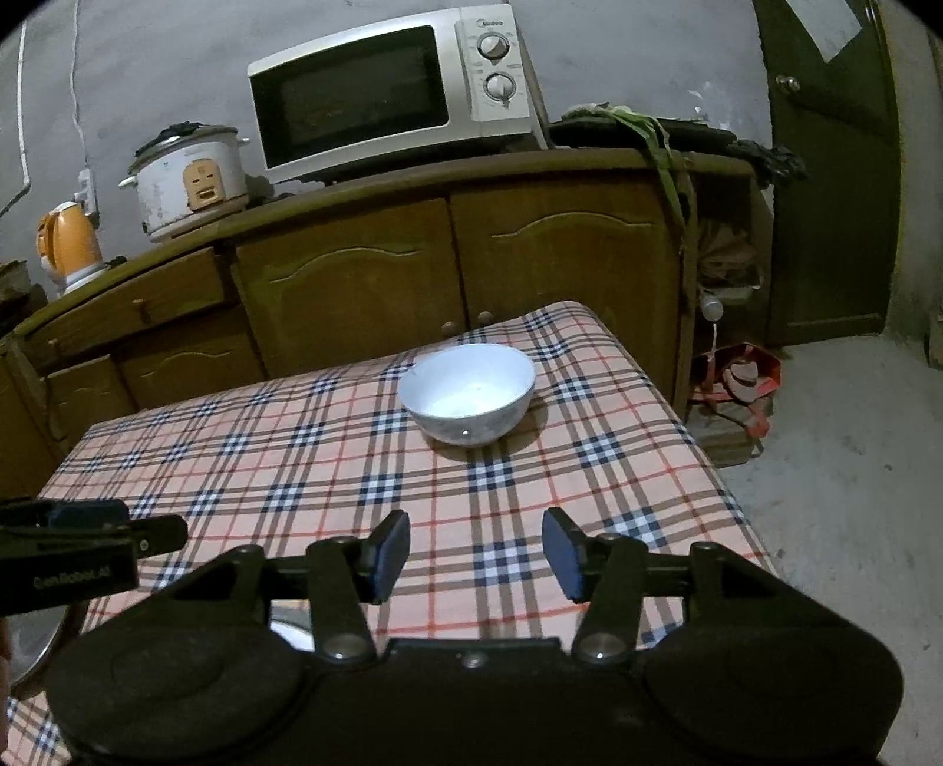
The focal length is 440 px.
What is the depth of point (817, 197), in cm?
100.4
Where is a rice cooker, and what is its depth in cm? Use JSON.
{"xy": [188, 176], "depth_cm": 67.4}
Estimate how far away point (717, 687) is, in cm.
4.2
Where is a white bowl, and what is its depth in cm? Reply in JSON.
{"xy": [468, 395], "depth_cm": 45.1}
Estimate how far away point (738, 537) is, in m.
0.270
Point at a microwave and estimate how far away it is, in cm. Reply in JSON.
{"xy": [383, 88], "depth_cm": 56.0}
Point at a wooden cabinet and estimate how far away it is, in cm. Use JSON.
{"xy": [471, 265], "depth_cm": 65.8}
